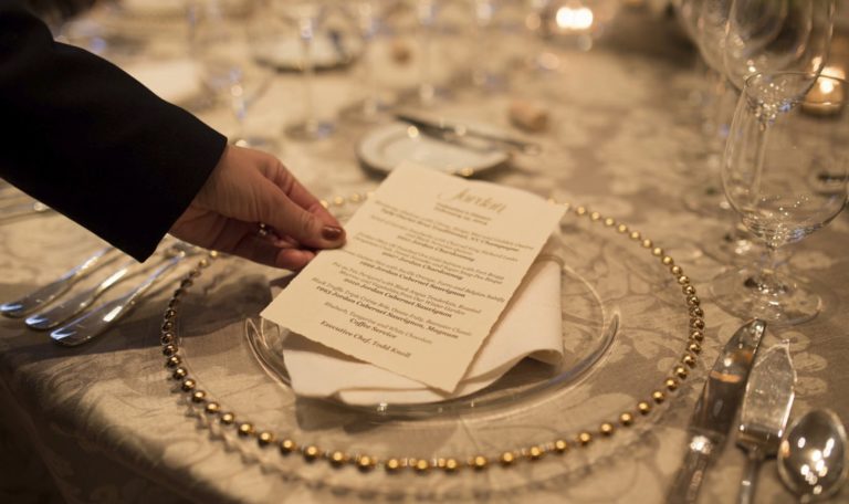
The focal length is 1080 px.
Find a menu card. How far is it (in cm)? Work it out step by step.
Position in the image: (419, 274)
Edge pixels: (304, 336), (552, 203)
Span in pixels = √((552 − 304)² + (336 − 203)²) = 281 px
Actual span ≈ 17.9 cm
Distance from the camera = focal length × actual span / span in pixels = 1080 × 17.9 / 281 = 68.8 cm
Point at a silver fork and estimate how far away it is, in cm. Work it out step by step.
Position in the image: (91, 294)
Edge pixels: (30, 327), (180, 244)
Span in pixels = √((180 − 30)² + (327 − 244)²) = 171 px
Actual span ≈ 11.2 cm
Distance from the camera = focal length × actual span / span in pixels = 1080 × 11.2 / 171 = 70.7 cm
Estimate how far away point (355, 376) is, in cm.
61.2
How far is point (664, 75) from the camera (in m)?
1.137
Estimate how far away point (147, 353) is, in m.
0.666
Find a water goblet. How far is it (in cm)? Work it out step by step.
Position in the image: (784, 185)
Edge pixels: (764, 317), (799, 74)
Span in pixels = √((799 − 764)² + (317 − 74)²) = 246 px
Actual span ≈ 16.1 cm
Distance from the camera = focal length × actual span / span in pixels = 1080 × 16.1 / 246 = 70.7 cm
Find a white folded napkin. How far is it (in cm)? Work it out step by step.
Position in the image: (486, 366)
Edge pixels: (296, 392), (559, 313)
Span in pixels = √((559 − 296)² + (392 − 313)²) = 275 px
Actual span ≈ 16.0 cm
Distance from the camera = focal length × actual span / span in pixels = 1080 × 16.0 / 275 = 62.8 cm
